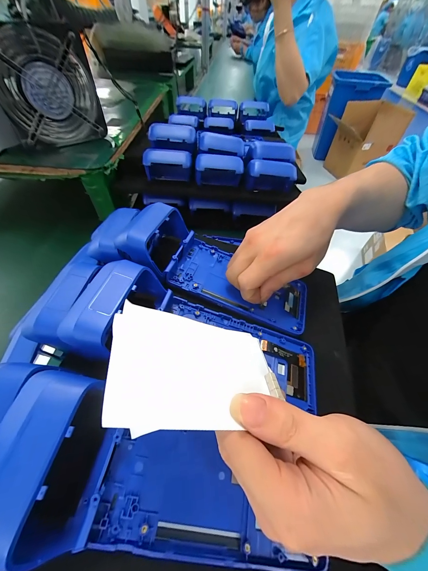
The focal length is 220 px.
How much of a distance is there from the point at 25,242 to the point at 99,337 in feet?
1.374

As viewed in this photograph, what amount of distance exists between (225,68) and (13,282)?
2017mm

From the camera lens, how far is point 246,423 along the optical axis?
0.122m

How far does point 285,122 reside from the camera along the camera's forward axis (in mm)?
984

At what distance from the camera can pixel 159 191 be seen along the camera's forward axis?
15.13 inches

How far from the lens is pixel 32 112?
35.9 cm

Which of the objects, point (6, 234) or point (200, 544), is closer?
point (200, 544)

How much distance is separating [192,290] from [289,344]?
120 mm

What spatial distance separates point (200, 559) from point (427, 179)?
41.1 centimetres

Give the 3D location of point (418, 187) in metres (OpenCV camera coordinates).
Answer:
(0.252, -0.120, 0.271)

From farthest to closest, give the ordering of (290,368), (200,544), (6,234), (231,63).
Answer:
1. (231,63)
2. (6,234)
3. (290,368)
4. (200,544)

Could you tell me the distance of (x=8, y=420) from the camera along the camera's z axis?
0.122 metres

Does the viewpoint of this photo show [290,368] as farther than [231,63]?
No

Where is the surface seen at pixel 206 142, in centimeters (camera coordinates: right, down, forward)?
(-1.2, -24.3, 37.3)

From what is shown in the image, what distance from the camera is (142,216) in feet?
0.819

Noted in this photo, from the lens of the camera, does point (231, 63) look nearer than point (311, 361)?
No

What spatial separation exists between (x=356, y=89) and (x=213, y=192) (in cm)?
243.7

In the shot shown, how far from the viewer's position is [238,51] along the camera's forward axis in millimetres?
1938

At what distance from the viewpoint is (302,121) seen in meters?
1.013

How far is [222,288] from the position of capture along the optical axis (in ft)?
0.852

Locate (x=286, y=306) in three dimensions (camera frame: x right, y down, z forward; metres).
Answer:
(0.084, 0.024, 0.256)

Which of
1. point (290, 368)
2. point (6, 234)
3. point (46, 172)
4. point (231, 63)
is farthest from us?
point (231, 63)

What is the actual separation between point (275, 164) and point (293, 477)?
0.402m
